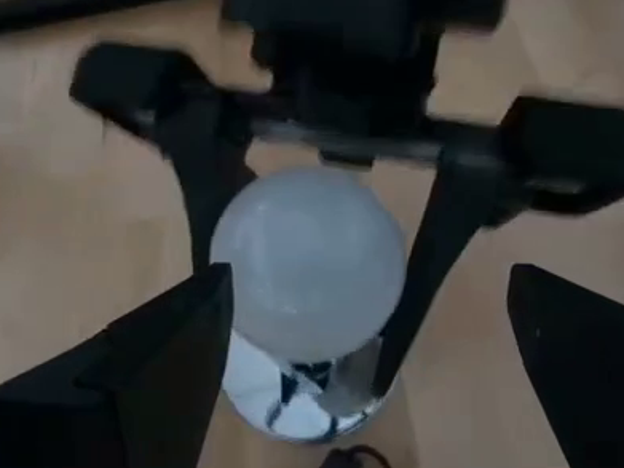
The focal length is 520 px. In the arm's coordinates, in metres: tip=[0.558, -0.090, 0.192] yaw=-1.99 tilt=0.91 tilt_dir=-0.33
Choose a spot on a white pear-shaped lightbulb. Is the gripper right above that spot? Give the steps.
White pear-shaped lightbulb: at (310, 275)
Going straight down, the gripper lands at: (374, 335)
Gap right in the image ≈ -0.016 m
Gap up in the image ≈ 0.013 m
Image right, in the arm's axes = (cos(yaw), sin(yaw)) = (cos(-1.99), sin(-1.99)) = (-0.407, -0.913)
Image up, in the arm's axes = (-sin(yaw), cos(yaw)) = (0.913, -0.407)
Move = gap right * image right + gap up * image up = -0.016 * (-0.407, -0.913) + 0.013 * (0.913, -0.407) = (0.018, 0.009) m
Goal = tip + move = (0.558, -0.090) + (0.018, 0.009) = (0.576, -0.081) m
Length of the move = sqrt(0.018^2 + 0.009^2) = 0.02012 m
Lined up (within 0.02 m)? 0.02012 >= 0.02, so no
